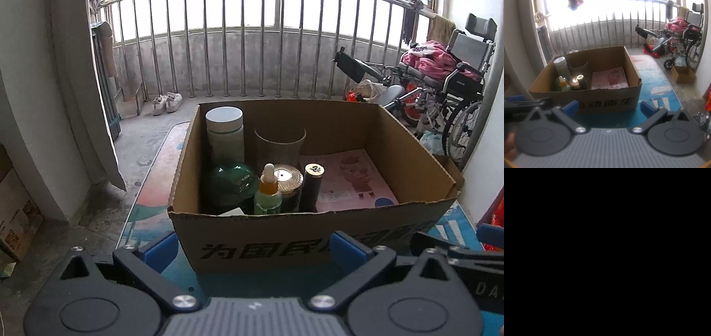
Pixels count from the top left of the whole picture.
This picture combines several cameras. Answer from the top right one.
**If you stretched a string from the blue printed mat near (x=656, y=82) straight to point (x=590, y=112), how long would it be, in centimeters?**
About 26.3cm.

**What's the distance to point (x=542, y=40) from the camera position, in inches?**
About 47.3in.

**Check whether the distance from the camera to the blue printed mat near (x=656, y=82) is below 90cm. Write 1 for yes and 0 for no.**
1

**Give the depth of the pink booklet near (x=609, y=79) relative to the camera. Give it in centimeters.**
About 35.9cm.

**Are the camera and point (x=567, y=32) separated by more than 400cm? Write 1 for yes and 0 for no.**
0

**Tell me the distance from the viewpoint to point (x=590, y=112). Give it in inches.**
About 10.4in.

